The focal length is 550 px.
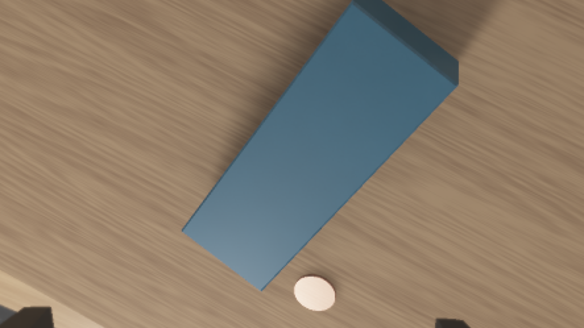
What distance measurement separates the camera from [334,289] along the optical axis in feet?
0.811

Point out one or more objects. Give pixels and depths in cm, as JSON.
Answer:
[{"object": "coin", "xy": [315, 293], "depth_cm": 25.0}, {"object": "block", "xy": [323, 138], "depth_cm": 18.7}]

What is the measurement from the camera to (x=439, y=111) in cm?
20.2

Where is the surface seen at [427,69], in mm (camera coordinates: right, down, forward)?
(41, -29, 168)

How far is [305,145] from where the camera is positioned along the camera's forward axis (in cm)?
19.0

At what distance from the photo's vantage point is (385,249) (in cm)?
23.3

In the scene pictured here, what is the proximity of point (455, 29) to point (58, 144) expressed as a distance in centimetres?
18.2

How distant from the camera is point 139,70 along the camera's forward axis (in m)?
0.228

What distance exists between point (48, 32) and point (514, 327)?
0.233m

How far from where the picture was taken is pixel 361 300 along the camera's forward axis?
24.8 centimetres

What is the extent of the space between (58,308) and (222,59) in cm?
18.5

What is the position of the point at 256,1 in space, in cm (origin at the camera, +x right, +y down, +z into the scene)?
(-1.3, -6.0, 20.3)

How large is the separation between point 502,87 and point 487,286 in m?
0.085

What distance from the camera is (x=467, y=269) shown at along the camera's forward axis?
0.744ft

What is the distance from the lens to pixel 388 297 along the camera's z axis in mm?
243
